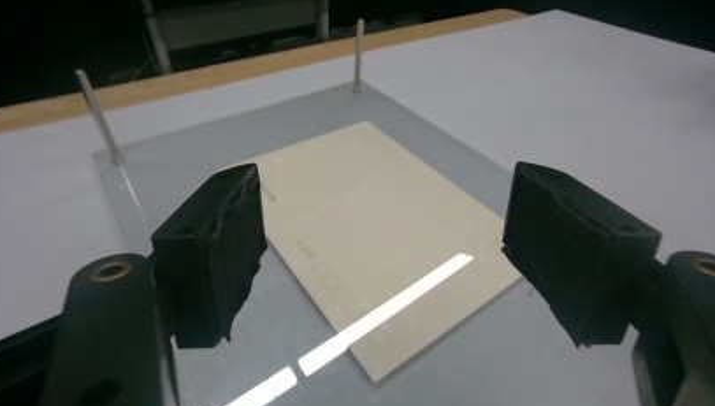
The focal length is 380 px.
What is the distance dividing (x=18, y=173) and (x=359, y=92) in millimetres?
284

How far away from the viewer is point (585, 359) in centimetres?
18.4

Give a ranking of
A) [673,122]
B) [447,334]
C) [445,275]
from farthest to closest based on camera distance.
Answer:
[673,122] → [445,275] → [447,334]

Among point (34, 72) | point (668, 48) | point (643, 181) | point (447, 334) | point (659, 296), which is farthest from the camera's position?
point (34, 72)

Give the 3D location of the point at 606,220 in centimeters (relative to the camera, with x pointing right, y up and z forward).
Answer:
(4.9, -0.3, 7.4)

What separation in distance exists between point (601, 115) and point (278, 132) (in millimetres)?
317

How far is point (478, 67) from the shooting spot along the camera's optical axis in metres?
0.45

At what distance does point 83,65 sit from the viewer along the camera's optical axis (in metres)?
1.37

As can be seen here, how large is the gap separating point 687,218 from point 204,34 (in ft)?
5.54

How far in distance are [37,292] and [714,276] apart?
0.874 feet

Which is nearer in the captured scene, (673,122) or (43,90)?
(673,122)

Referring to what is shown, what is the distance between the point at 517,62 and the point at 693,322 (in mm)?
479

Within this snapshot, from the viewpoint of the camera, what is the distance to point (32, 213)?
0.24 meters

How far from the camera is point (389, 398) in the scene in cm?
16.6

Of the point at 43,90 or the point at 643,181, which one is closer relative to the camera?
the point at 643,181

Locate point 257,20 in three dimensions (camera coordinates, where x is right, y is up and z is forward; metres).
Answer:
(-0.429, 0.785, 1.641)

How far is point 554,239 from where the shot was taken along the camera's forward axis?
0.09m

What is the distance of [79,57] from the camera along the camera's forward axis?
1348mm

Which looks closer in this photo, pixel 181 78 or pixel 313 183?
pixel 313 183

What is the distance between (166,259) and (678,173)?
0.38 meters

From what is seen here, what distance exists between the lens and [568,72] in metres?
0.46

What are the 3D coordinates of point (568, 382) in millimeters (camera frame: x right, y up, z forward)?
(99, -84, 175)

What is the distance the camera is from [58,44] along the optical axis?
130.2cm
